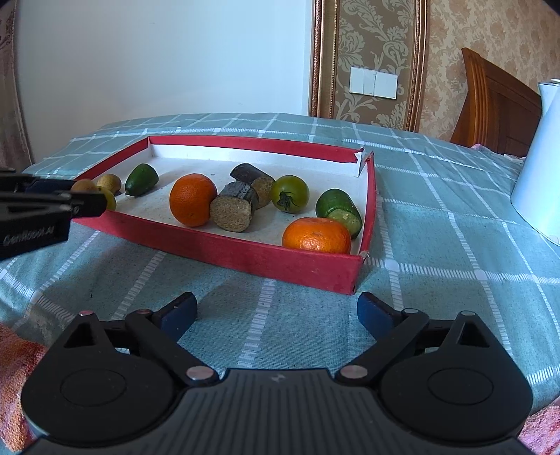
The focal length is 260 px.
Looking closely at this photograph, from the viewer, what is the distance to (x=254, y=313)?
0.15m

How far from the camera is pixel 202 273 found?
179 millimetres

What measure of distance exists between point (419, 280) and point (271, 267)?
0.371 ft

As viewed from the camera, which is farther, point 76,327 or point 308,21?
point 308,21

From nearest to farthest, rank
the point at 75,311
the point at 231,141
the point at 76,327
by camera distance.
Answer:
the point at 76,327, the point at 75,311, the point at 231,141

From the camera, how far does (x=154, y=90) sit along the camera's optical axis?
744 mm

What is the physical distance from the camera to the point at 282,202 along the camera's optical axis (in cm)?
22.2

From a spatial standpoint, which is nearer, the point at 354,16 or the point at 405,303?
the point at 405,303

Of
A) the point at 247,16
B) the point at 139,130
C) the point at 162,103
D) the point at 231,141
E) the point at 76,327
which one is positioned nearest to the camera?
the point at 76,327

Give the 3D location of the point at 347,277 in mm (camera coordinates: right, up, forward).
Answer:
(42, -27, 154)

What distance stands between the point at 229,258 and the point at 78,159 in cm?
45.5

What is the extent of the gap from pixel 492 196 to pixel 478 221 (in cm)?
12.1

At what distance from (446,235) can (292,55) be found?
0.79 metres

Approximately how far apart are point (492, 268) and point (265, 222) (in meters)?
0.22

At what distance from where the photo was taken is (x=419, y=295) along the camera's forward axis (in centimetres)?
16.3

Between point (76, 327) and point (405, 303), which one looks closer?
point (76, 327)

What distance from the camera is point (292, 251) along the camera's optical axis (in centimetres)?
15.0

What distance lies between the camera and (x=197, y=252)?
0.18 metres

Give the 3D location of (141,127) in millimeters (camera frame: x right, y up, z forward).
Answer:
(-339, 263, 548)

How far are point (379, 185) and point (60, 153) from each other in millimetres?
687

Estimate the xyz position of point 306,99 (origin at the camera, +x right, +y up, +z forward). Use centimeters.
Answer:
(9.3, 43.5, 77.3)

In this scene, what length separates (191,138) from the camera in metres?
0.34

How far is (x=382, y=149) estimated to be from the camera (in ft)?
1.37
